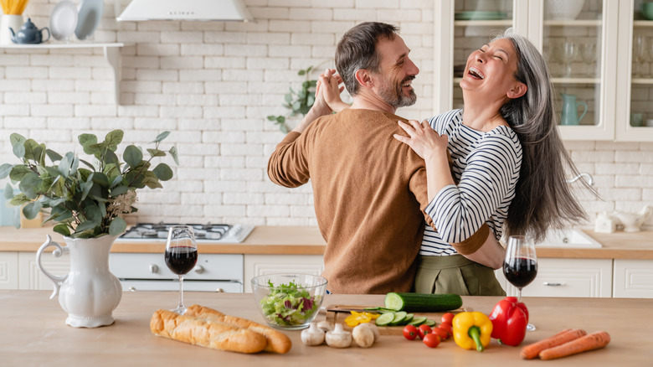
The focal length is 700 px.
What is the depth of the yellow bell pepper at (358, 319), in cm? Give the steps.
Edge pixels: (345, 323), (371, 315)
Physical span ~ 6.7 cm
Span in the image = sqrt((371 - 345)**2 + (323 - 315)**2) = 27 px
Distance from the camera = focal length * physical span / span in the image = 700 * 6.7 / 27 = 173.7 cm
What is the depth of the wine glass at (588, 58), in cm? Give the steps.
Edge pixels: (588, 40), (588, 76)
Physical span ~ 18.6 cm
Span in the image = 76 - 40 = 36 px
Distance from the camera = focal length * physical span / span in the image = 700 * 18.6 / 36 = 361.7 cm
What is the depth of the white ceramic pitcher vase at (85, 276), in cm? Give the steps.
Edge pixels: (78, 237), (78, 327)
Physical span ~ 22.2 cm
Span in the image = 327 - 237 = 90 px
Distance from the camera = focal length * physical span / span in the image = 700 * 22.2 / 90 = 172.7 cm
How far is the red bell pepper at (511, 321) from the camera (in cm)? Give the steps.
Edge pixels: (509, 296), (509, 346)
Physical span ~ 11.3 cm
Span in the image = 346 - 296 = 50 px
Distance from the camera = focal length * physical span / span in the image = 700 * 11.3 / 50 = 158.2 cm
